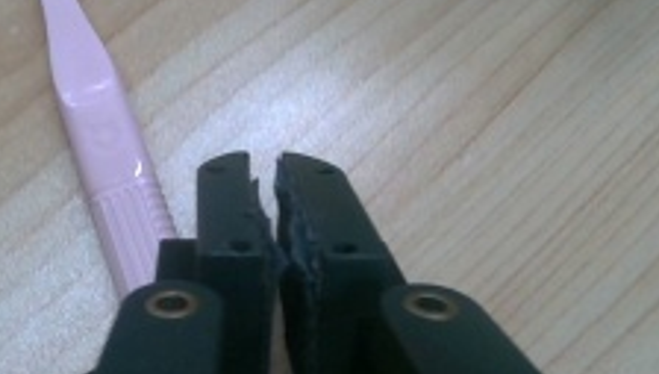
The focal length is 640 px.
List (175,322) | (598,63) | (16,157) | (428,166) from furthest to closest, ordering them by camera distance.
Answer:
1. (598,63)
2. (428,166)
3. (16,157)
4. (175,322)

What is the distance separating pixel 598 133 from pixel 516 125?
18 millimetres

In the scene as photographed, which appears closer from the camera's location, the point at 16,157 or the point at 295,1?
the point at 16,157

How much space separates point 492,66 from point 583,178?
0.097ft

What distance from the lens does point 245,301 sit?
0.08m

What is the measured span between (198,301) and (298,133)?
0.200 ft

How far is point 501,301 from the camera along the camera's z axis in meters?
0.12

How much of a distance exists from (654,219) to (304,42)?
7.8 centimetres

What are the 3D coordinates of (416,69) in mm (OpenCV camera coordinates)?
(17, -24, 139)

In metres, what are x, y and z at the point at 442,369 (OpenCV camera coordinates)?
(0.011, 0.018, 0.065)

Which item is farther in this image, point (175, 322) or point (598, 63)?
point (598, 63)

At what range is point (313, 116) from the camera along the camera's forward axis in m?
0.13

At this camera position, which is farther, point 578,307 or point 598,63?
point 598,63

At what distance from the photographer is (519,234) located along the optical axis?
13.0 cm

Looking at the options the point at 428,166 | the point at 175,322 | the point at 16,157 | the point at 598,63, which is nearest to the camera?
the point at 175,322

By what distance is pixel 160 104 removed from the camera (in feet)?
0.40

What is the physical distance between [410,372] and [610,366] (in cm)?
7.3

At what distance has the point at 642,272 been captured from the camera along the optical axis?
0.437 ft

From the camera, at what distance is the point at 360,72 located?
0.445 ft

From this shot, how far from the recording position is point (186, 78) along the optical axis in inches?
4.93

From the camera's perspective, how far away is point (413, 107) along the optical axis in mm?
135

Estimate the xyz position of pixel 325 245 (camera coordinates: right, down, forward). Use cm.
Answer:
(-0.1, 0.7, 8.1)
